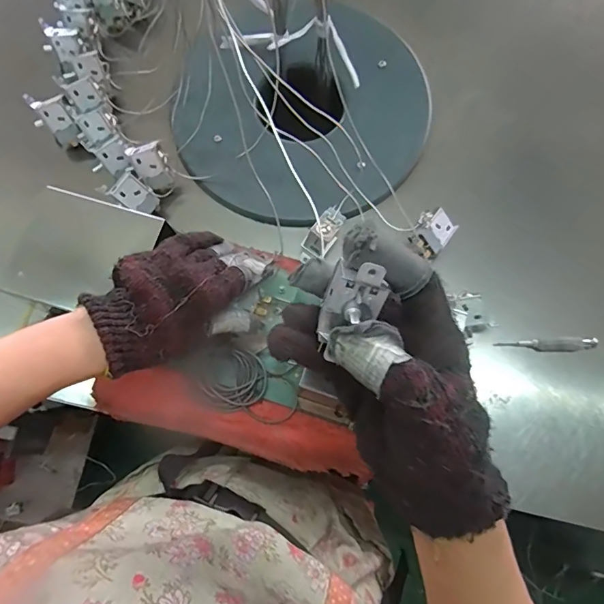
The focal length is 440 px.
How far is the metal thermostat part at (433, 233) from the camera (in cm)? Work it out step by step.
Edges: (445, 212), (416, 253)
Real size across the line of sight ≈ 5.3 cm
Size in pixels = sqrt((445 - 416)^2 + (253 - 212)^2) = 50 px
Depth = focal length * real size / size in pixels = 440 * 5.3 / 50 = 46.6 cm
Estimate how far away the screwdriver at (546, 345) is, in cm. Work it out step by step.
Edges: (492, 344), (598, 344)
Real size across the line of sight ≈ 11.2 cm
Size in pixels = 598 - 492 = 106 px
Depth = focal length * real size / size in pixels = 440 * 11.2 / 106 = 46.5 cm
